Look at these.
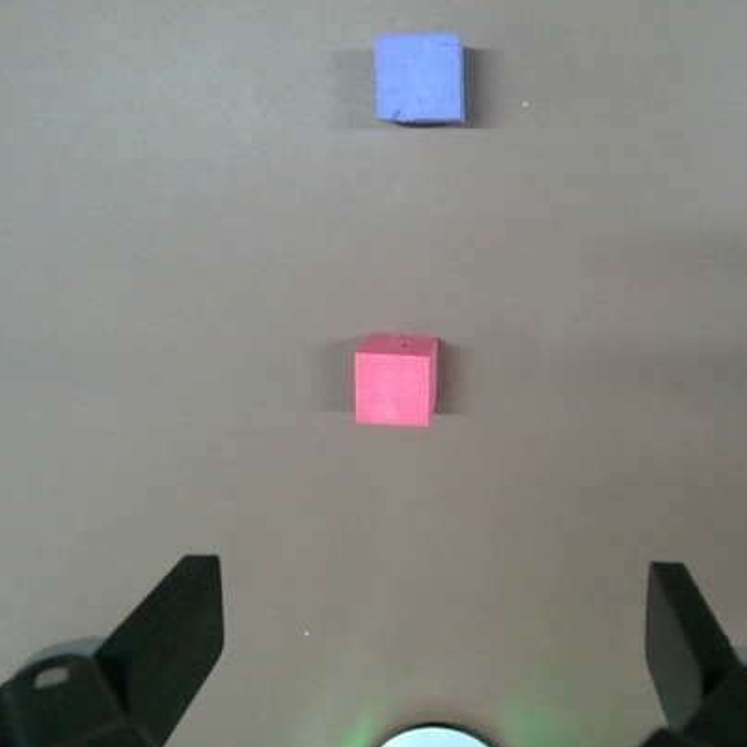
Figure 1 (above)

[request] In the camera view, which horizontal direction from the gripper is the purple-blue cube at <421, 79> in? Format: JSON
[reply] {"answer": "left"}
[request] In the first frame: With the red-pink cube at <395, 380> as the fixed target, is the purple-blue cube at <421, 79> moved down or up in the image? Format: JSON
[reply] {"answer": "down"}
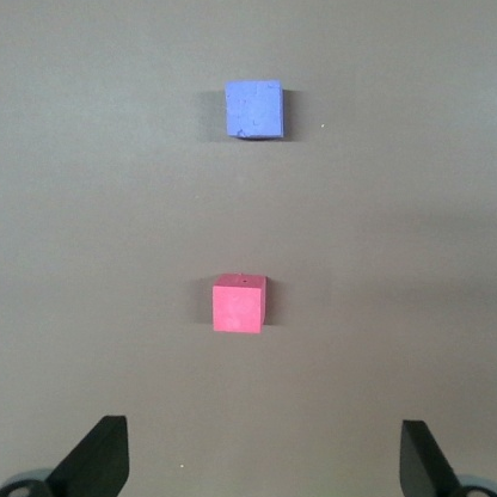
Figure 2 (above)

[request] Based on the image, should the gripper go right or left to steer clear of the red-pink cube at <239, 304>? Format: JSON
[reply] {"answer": "right"}
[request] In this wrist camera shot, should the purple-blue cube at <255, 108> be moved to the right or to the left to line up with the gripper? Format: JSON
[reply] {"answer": "right"}
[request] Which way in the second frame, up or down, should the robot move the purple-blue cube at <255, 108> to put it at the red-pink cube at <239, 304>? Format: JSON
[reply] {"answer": "down"}
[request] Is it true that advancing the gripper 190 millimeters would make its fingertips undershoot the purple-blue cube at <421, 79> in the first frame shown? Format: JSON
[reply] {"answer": true}
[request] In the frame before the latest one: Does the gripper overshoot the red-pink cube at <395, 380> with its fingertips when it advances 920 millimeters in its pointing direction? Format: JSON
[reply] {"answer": true}
